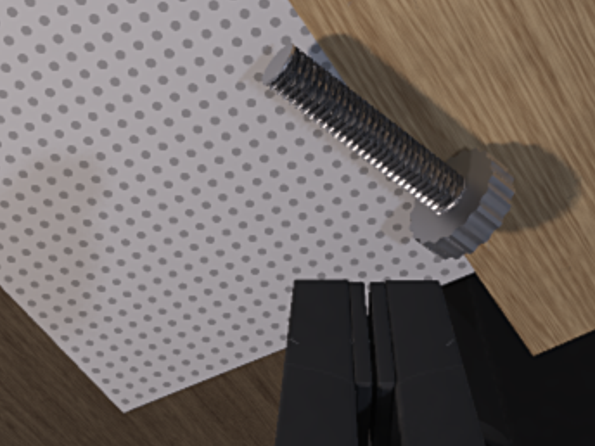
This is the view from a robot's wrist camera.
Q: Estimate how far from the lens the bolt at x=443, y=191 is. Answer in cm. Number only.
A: 34.0
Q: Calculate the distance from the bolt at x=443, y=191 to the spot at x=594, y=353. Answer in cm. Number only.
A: 37.4
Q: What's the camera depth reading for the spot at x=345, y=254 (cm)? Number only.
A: 40.1
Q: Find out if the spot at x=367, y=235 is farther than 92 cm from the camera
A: no
